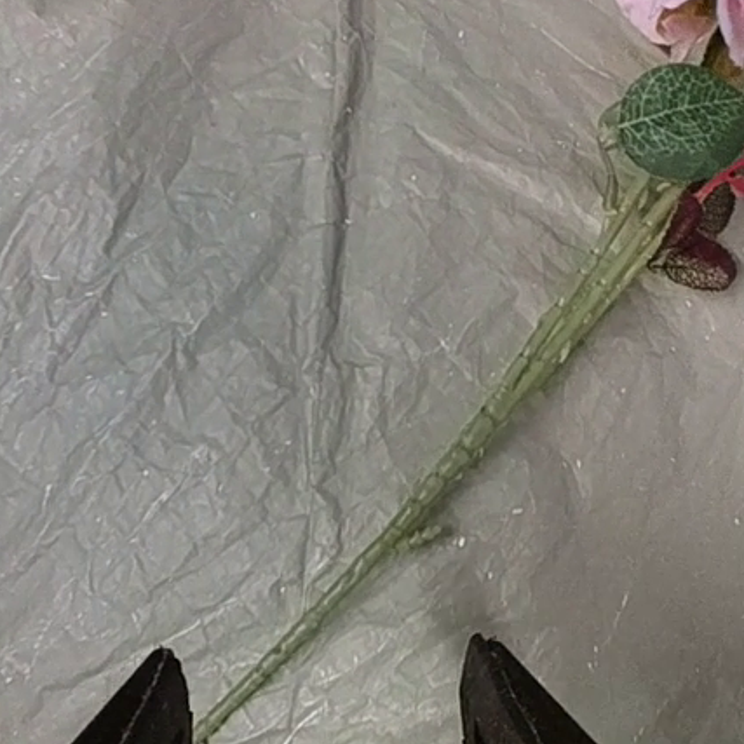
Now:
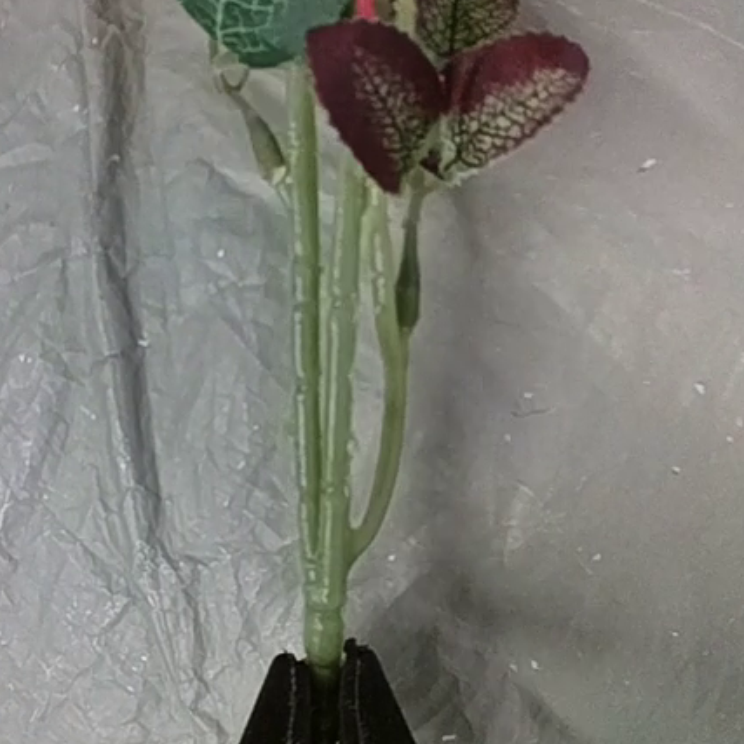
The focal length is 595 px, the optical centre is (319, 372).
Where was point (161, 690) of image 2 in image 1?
[292, 473]
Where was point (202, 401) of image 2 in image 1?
[384, 260]
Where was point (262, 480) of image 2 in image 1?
[417, 311]
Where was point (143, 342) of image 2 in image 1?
[348, 221]
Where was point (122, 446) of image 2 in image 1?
[318, 282]
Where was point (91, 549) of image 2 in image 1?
[271, 352]
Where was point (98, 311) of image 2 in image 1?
[321, 195]
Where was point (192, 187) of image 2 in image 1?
[399, 138]
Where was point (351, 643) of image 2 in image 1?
on the gripper
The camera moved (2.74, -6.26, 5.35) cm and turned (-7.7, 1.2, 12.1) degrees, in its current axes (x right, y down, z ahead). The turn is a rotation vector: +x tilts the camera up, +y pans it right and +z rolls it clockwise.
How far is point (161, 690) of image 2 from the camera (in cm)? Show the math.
Same point in image 1: (292, 473)
Lens distortion: too large to triangulate
Depth: about 11.3 cm
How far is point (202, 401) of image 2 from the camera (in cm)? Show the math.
Same point in image 1: (384, 260)
Lens distortion: small
With the camera's turn undone = (384, 260) rotated by (7.7, -1.2, -12.1) degrees = (339, 165)
Disparity in y = 165 - 401 = -236 px
Pixels from centre = 165 - 372 = -207 px
Depth = (focal length * move down - pixels from centre * move ahead) / disparity = (595 * (-6.26) - (-207) * 5.35) / (-236) = (-3724.7 - (-1107.45)) / (-236) = -2617.25 / (-236) = 11.1 cm
